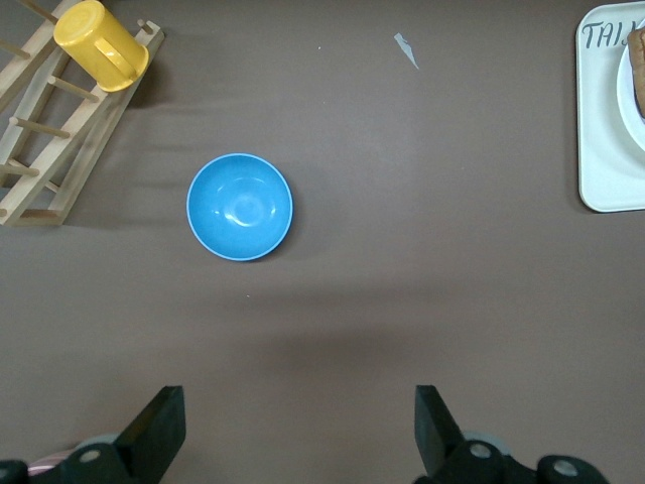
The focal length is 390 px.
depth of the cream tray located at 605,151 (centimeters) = 52
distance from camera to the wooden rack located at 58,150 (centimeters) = 49
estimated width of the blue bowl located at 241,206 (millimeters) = 138
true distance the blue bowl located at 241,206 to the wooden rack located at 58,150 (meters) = 0.24
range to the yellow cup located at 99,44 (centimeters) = 43
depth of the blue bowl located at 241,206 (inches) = 21
